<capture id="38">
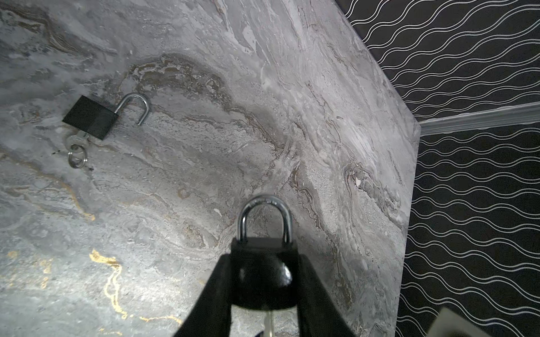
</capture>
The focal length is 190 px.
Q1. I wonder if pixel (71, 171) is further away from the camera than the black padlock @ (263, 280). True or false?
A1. true

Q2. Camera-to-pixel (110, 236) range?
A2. Its depth is about 7.5 in.

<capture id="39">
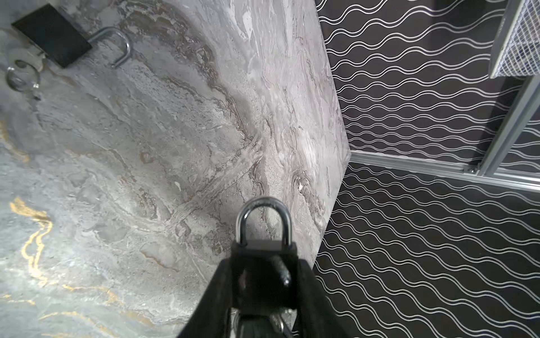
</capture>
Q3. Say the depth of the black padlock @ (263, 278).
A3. Roughly 3.0 in from the viewpoint.

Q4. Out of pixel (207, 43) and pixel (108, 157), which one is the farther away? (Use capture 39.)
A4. Farther: pixel (207, 43)

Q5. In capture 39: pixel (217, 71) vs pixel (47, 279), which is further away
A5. Pixel (217, 71) is farther.

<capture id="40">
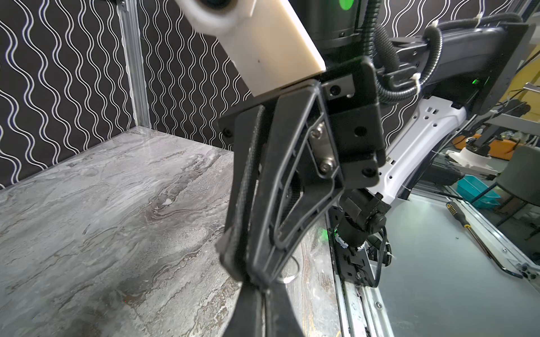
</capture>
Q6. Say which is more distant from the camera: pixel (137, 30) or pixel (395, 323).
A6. Pixel (137, 30), it's more distant.

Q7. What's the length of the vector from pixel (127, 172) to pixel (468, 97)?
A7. It's about 29.0 in.

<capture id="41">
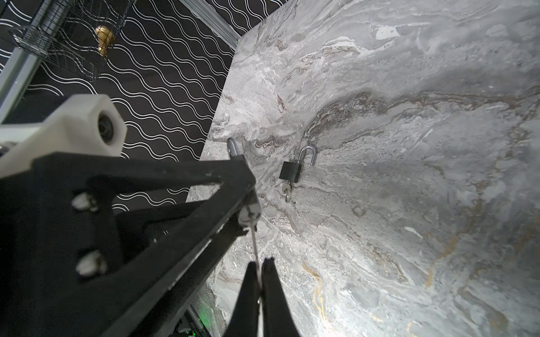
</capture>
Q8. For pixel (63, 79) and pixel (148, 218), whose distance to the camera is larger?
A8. Probably pixel (63, 79).

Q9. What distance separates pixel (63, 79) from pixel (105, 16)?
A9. The distance is about 7.1 in.

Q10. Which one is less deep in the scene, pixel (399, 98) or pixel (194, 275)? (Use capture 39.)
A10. Pixel (194, 275) sits closer.

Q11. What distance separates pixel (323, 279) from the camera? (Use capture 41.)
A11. Somewhere near 8.7 in.

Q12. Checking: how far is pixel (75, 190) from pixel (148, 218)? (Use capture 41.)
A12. That's roughly 1.8 in.

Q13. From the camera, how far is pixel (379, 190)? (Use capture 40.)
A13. The camera is 14.1 in from pixel (379, 190).

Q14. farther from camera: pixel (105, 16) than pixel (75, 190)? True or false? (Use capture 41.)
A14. true

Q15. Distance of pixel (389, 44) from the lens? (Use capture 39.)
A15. Around 18.4 in.

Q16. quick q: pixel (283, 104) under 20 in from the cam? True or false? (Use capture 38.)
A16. true

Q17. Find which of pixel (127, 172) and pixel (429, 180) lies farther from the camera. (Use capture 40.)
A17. Pixel (429, 180) is further.

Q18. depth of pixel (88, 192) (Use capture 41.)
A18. 2.6 in, roughly.

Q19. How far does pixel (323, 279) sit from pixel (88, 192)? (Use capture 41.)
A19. Roughly 9.3 in.

